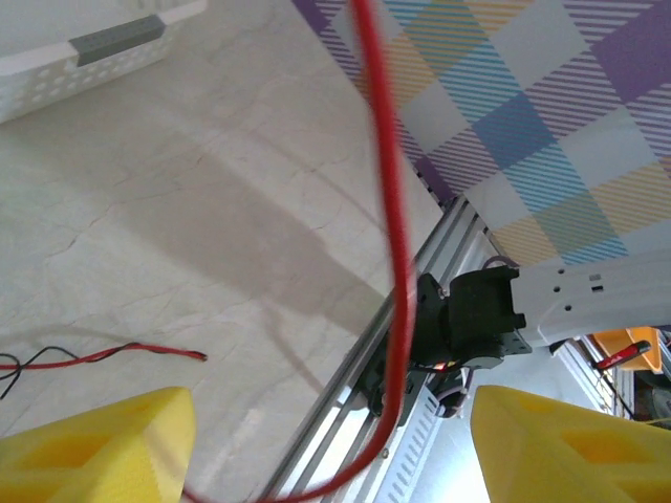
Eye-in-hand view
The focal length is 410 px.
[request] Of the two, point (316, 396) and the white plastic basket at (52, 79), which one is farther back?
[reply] Point (316, 396).
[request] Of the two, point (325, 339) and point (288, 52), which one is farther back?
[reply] Point (288, 52).
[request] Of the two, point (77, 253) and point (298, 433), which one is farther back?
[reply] Point (298, 433).
